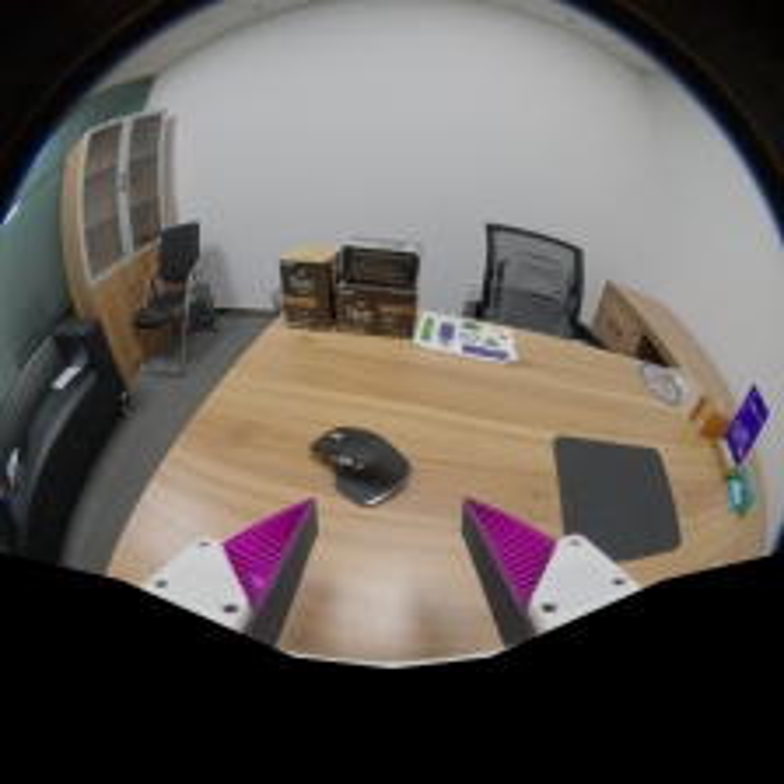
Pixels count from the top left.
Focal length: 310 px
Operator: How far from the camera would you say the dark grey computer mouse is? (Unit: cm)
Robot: 35 centimeters
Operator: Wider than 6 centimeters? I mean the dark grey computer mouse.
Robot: yes
